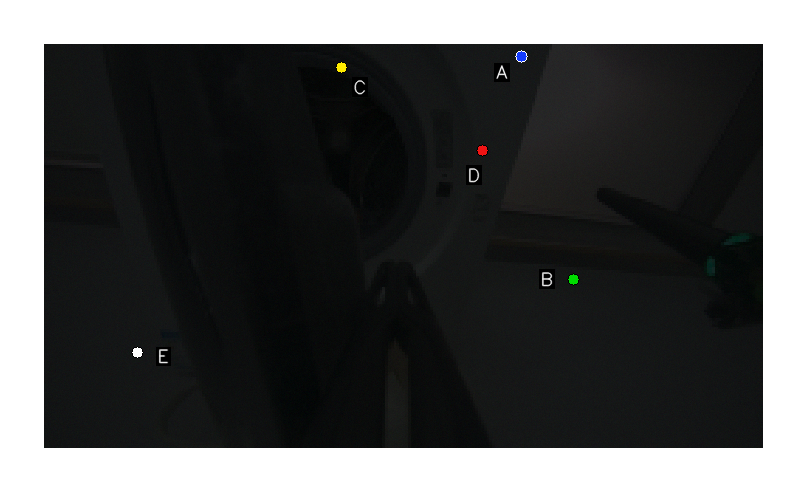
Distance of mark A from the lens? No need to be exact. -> ~35 centimetres
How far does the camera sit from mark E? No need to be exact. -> ~67 centimetres
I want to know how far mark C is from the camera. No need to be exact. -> ~36 centimetres
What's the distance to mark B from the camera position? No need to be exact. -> ~112 centimetres
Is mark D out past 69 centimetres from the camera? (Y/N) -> N
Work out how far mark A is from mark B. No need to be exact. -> ~101 centimetres
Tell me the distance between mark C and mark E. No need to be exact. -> ~82 centimetres
